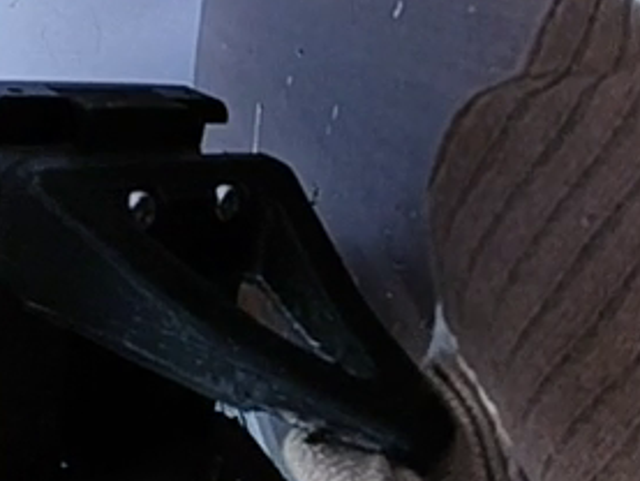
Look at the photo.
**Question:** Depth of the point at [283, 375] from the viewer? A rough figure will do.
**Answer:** 11 centimeters

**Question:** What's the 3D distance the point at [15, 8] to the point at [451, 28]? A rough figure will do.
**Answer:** 61 centimeters

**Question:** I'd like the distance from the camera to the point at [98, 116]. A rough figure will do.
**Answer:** 15 centimeters

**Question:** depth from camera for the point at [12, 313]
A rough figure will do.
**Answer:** 14 centimeters

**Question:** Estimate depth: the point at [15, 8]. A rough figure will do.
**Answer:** 65 centimeters

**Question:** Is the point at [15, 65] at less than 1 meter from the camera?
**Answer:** yes

